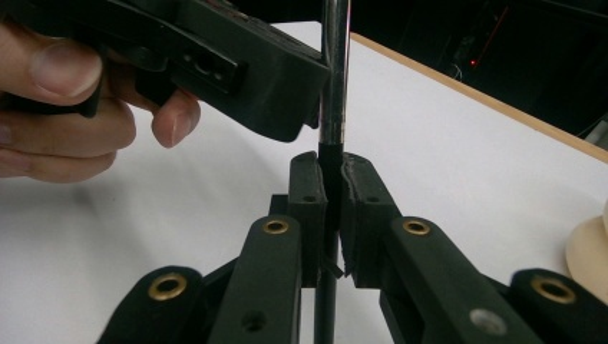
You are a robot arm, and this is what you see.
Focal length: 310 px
- Estimate how far from the lens the spot at (x=389, y=270) is.
- 0.075m
- Give the depth of the spot at (x=25, y=125) relative to the camera.
- 0.126m
- Need to know if the spot at (x=377, y=29) is further from the camera than the spot at (x=559, y=271). True or false?
- true
- The spot at (x=416, y=268) vs the spot at (x=385, y=60): is the first one farther from the camera? True or false?
- false
- What is the distance between the spot at (x=385, y=60) and the spot at (x=416, y=268), measured point to point?
- 0.454m
- What's the distance from my viewpoint to the spot at (x=201, y=175)?
- 0.218m
- Report the point-to-point distance between the spot at (x=389, y=270) and the spot at (x=559, y=271).
- 0.191m
